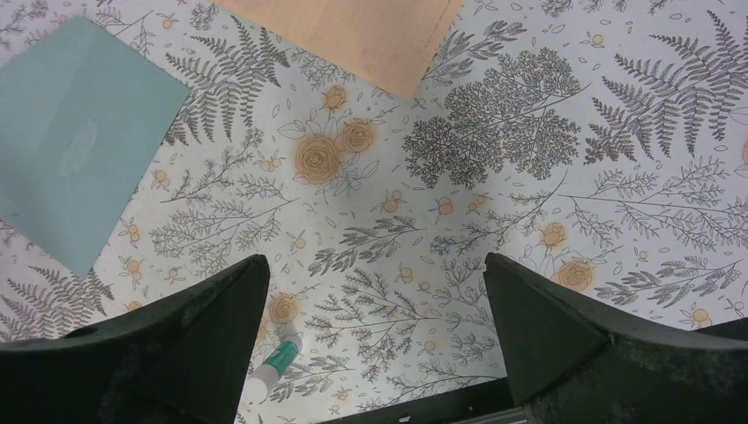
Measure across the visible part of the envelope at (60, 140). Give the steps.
Physical size ~ 22.0 cm
Edges: (12, 227), (118, 39)
Size in pixels = sqrt((118 - 12)**2 + (227 - 39)**2) = 216 px
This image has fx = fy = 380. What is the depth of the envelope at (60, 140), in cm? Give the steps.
Distance from the camera = focal length * physical size / size in pixels = 380 * 22.0 / 216 = 38.7 cm
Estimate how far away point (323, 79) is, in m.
0.335
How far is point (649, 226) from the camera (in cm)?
31.1
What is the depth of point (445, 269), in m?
0.335
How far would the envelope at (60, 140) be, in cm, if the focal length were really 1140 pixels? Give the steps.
Distance from the camera = focal length * physical size / size in pixels = 1140 * 22.0 / 216 = 116.1 cm
